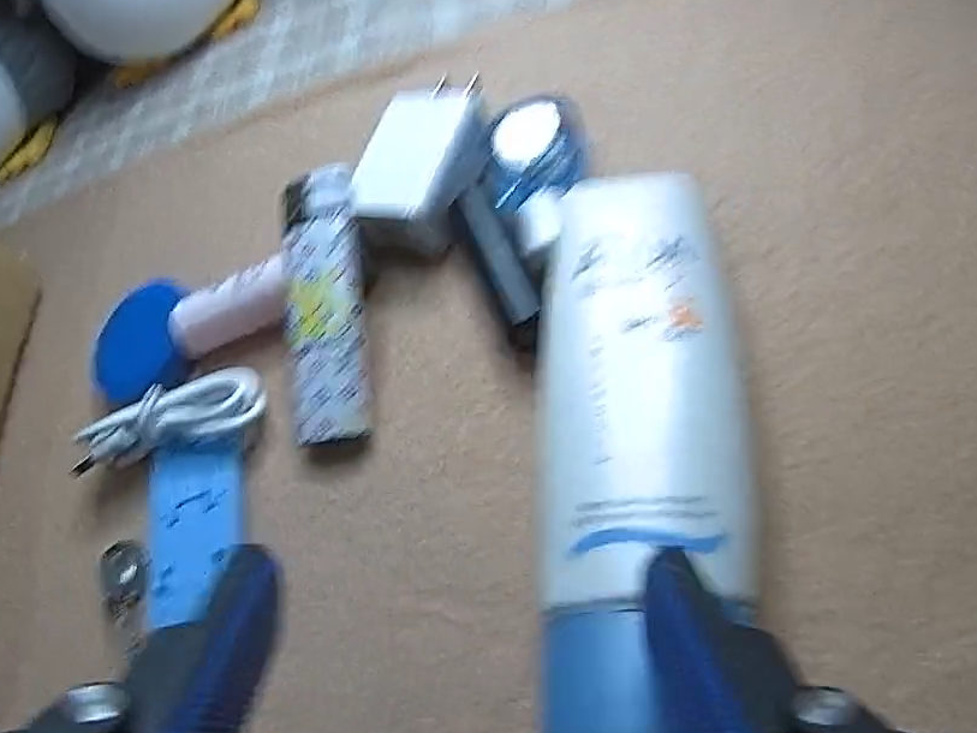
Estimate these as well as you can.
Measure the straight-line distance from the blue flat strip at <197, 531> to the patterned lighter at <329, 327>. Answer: about 7.6 cm
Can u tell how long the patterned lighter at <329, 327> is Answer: about 8.6 cm
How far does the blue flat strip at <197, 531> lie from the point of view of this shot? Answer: about 21.5 cm
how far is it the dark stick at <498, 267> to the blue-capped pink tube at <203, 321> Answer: about 10.4 cm
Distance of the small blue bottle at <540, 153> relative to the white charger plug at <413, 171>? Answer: about 3.9 cm
